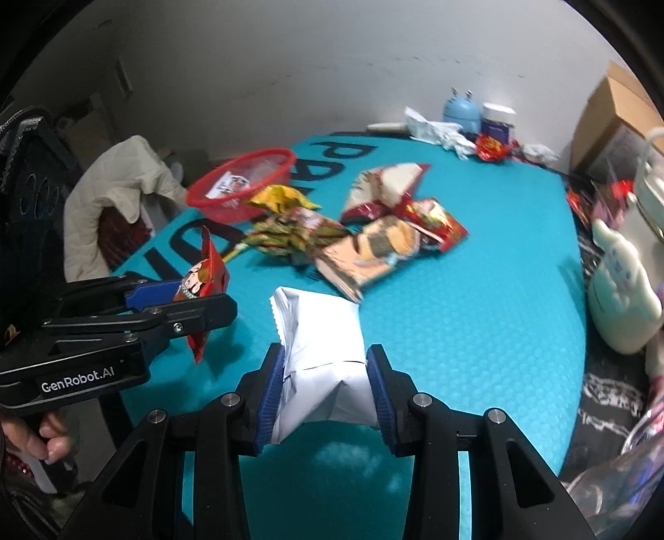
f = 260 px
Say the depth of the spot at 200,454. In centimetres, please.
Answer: About 5.0 centimetres.
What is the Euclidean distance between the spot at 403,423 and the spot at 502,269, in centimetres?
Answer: About 19.8 centimetres.
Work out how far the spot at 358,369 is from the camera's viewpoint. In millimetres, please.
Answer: About 90 millimetres.
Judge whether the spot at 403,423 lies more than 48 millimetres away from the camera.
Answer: Yes.
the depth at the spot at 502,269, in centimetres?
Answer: About 19.6 centimetres.
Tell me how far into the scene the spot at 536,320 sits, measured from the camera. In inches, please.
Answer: About 6.0 inches.
